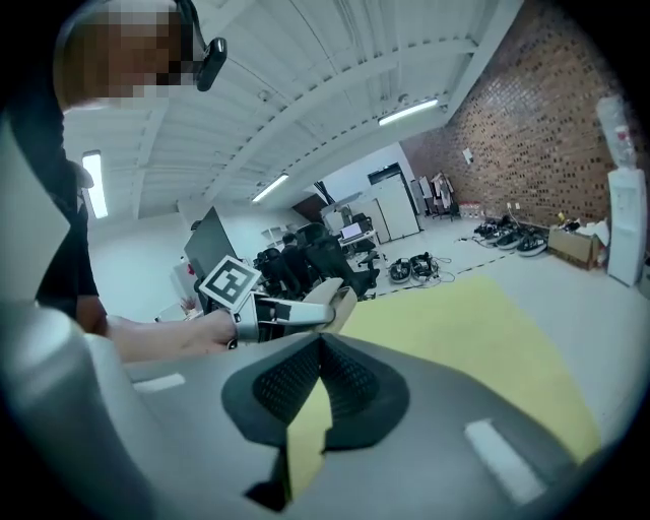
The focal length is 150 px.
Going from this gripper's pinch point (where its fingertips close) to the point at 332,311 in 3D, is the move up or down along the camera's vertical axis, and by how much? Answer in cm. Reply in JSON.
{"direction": "down", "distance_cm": 2.3}

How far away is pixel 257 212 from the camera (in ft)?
13.264

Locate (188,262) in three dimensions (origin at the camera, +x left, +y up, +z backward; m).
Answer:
(2.158, -0.090, -1.941)

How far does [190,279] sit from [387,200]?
498.9 centimetres

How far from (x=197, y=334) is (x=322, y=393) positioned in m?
0.264

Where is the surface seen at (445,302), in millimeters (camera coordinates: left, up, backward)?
(-332, -125, -348)

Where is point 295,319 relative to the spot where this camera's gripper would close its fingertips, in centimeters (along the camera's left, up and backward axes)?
(3.2, -2.9, -8.4)

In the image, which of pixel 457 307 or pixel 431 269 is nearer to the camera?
pixel 457 307

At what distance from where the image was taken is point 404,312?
15.76 inches

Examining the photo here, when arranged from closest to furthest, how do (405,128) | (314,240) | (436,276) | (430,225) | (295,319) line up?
(295,319), (314,240), (436,276), (405,128), (430,225)

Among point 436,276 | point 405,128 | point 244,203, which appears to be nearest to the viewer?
point 436,276

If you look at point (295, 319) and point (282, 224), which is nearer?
point (295, 319)

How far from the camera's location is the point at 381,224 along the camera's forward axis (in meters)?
4.507

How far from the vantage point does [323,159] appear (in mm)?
3464

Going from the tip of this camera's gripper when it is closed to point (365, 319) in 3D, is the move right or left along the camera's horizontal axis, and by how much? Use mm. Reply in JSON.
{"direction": "right", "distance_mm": 134}

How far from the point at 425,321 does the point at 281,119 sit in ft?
8.818

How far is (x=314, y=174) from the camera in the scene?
3752mm

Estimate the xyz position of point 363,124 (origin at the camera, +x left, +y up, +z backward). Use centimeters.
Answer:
(-81.6, 283.6, -260.8)

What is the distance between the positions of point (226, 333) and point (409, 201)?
487.2 cm

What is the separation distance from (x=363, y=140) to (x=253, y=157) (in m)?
2.492

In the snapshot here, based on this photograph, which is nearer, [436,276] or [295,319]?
[295,319]

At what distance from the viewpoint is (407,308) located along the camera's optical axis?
0.411 metres

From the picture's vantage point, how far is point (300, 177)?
12.517 ft

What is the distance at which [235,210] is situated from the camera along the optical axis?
3479 millimetres

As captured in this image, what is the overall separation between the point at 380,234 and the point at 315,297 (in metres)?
4.776

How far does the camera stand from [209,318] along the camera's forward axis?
0.163m

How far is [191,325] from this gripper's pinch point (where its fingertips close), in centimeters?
18.2
